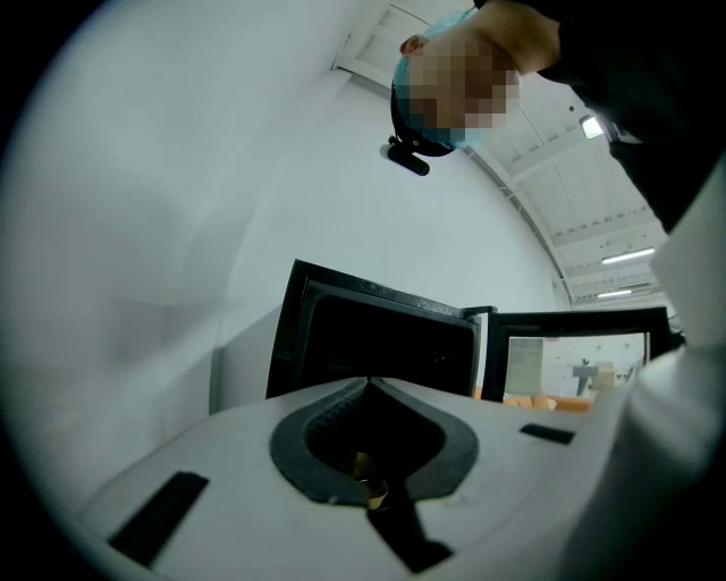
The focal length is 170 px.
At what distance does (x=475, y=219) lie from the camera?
99.1 centimetres

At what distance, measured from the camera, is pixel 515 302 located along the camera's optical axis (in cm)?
110.7

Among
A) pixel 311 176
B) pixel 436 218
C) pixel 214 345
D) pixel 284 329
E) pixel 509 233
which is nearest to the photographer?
pixel 284 329

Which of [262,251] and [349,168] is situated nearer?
[262,251]

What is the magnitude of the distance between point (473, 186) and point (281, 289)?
149.9cm

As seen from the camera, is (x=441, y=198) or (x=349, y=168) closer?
(x=349, y=168)

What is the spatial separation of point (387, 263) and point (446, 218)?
0.508 m

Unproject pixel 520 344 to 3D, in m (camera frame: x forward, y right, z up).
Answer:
(0.253, 0.297, -0.102)

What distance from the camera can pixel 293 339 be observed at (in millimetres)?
171

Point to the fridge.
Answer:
[373, 339]

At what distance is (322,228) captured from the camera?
55.4 centimetres

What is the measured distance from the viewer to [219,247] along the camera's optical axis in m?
0.410

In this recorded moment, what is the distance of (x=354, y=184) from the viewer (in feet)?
2.068

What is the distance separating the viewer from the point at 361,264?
59.4 centimetres

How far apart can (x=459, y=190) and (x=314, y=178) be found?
3.172 feet

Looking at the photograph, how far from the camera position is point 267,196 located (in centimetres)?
48.6

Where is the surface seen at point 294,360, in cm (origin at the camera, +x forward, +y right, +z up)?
(16.9, -7.6, -7.4)

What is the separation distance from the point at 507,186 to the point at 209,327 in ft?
8.570
